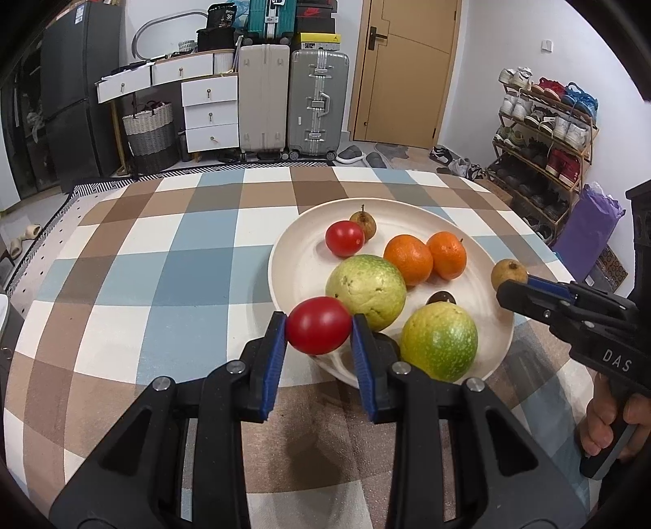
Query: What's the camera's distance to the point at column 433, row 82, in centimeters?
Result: roughly 169.0 centimeters
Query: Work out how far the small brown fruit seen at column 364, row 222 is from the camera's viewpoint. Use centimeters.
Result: roughly 21.9 centimeters
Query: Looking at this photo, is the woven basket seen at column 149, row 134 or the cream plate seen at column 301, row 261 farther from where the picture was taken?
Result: the woven basket
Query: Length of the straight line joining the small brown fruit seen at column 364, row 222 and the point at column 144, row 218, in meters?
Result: roughly 0.247 meters
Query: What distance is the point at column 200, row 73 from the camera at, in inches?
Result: roughly 40.7 inches
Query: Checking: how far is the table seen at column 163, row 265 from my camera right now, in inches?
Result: roughly 7.6 inches
